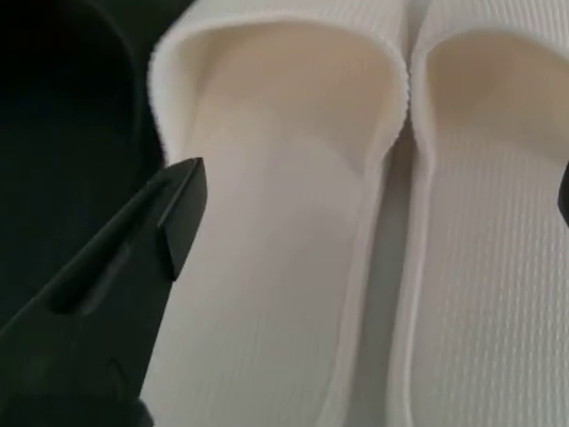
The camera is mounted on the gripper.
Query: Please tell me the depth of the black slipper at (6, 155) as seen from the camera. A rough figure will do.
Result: 20 cm
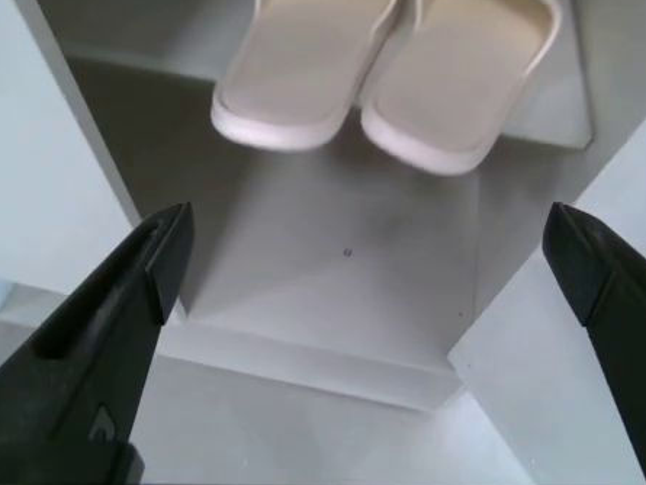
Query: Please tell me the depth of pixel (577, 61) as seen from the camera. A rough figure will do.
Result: 30 cm
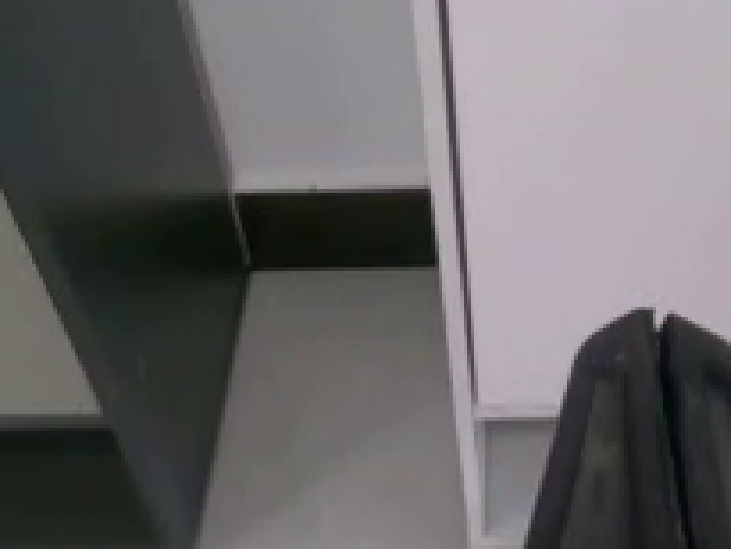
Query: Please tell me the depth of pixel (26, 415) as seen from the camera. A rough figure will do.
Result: 63 cm
